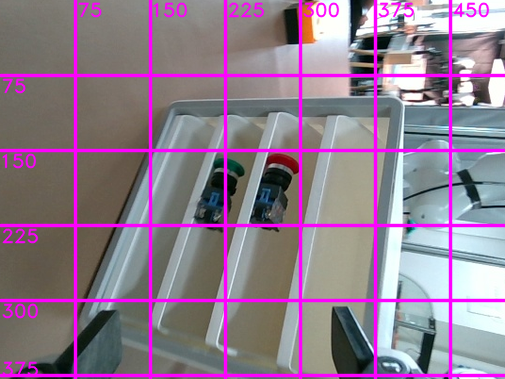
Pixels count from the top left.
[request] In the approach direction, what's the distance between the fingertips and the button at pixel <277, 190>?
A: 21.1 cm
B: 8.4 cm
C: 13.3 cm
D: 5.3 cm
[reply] A: 21.1 cm
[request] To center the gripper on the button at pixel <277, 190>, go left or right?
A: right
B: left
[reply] A: right
